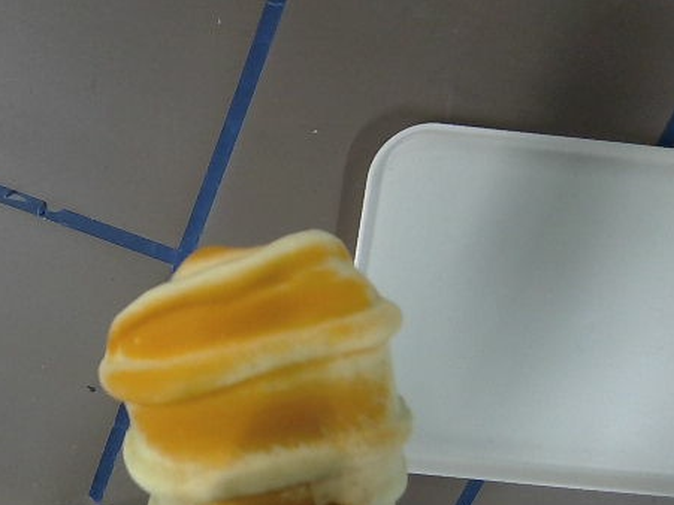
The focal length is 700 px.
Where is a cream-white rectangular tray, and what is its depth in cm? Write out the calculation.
Pixel: (543, 263)
Opposite edges: (524, 481), (553, 137)
Size in pixels = sqrt((553 - 524)**2 + (481 - 137)**2) = 345 px
Actual size ~ 22.0 cm
Distance from the camera = focal length * actual size / size in pixels = 700 * 22.0 / 345 = 44.6 cm
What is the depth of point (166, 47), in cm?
38.4
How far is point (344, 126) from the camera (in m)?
0.395
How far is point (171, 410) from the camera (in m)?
0.152
